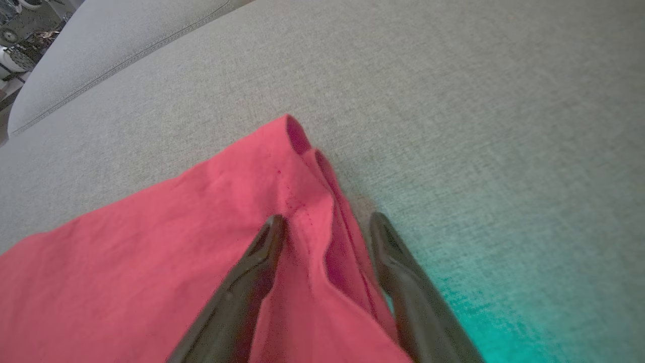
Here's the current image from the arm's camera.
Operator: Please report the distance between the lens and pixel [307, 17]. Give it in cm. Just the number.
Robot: 18.7
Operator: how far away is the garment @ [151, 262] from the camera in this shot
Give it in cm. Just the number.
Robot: 10.2
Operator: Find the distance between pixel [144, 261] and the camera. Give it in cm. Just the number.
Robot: 10.3
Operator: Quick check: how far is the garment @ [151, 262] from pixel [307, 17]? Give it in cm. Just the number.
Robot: 19.5
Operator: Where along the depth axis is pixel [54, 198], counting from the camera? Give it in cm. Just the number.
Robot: 15.6
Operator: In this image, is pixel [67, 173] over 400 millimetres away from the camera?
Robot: no
